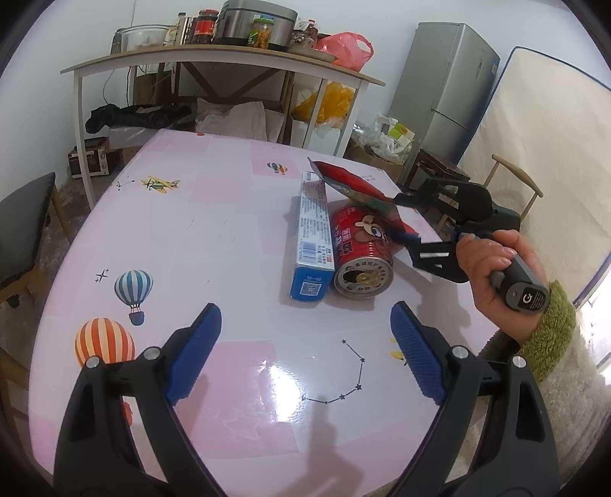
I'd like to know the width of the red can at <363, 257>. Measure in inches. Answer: 2.1 in
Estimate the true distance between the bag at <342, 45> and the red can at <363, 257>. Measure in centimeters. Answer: 95.0 cm
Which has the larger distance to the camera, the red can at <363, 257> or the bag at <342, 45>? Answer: the bag
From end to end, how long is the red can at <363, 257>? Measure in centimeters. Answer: 10.1 cm
